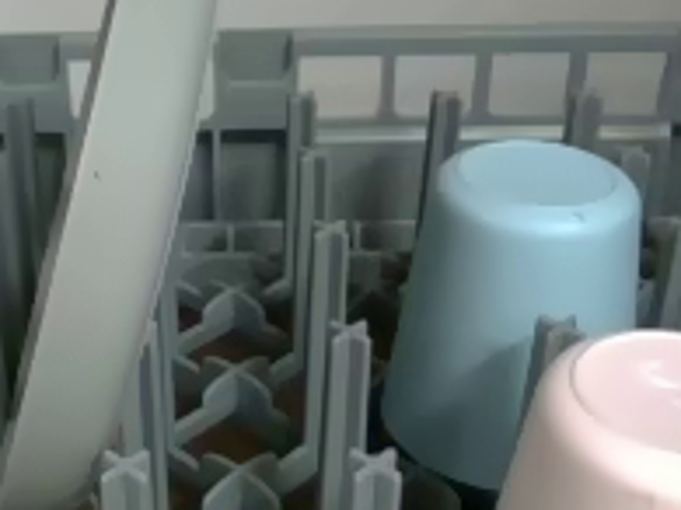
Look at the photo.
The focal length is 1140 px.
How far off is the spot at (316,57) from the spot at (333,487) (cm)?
22.0
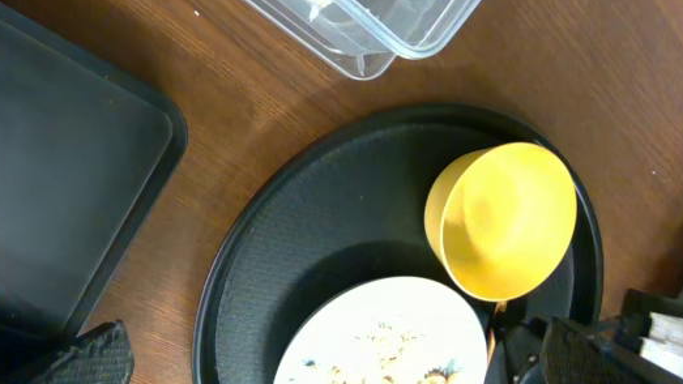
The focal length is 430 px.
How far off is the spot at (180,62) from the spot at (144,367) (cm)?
21.1
